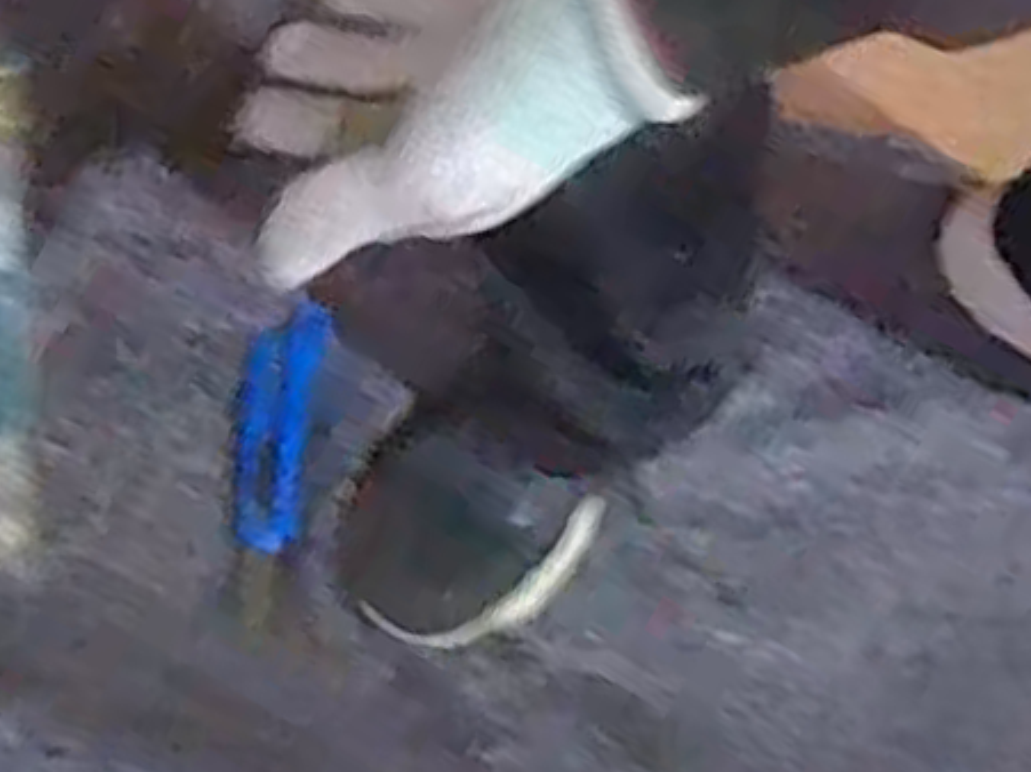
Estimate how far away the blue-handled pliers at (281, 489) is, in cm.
78.9
